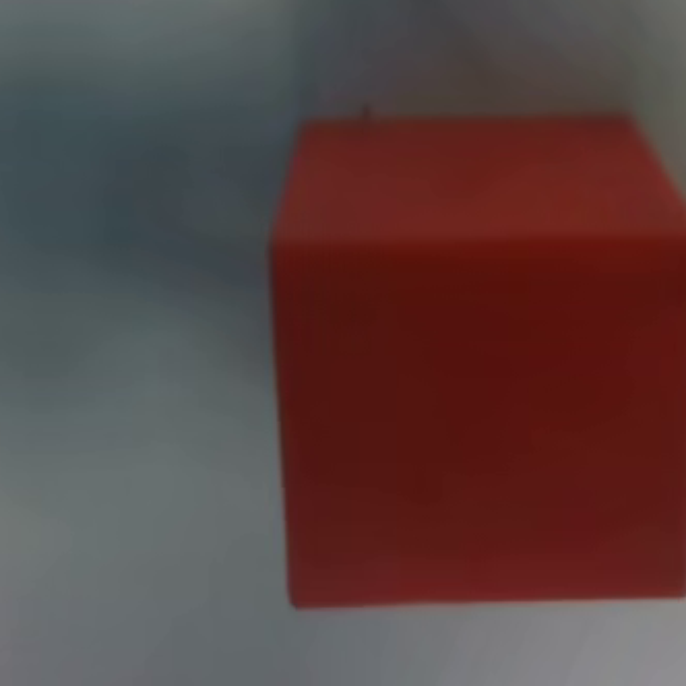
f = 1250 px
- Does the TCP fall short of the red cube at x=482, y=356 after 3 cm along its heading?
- no
